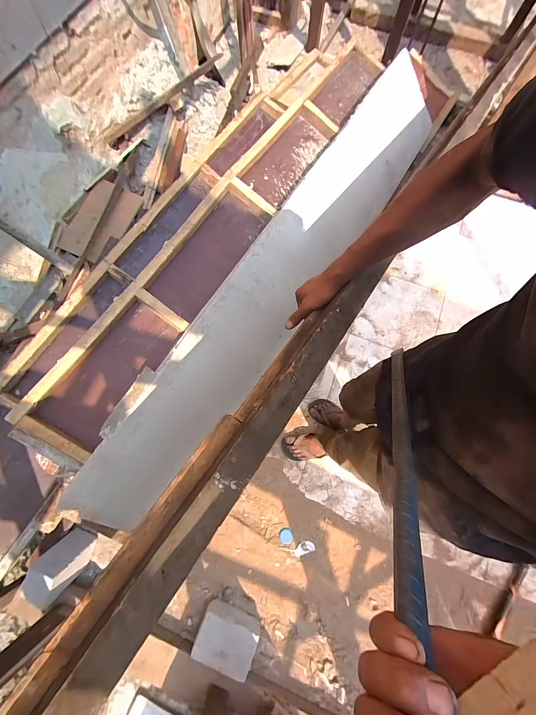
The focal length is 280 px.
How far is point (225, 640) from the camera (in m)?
0.936
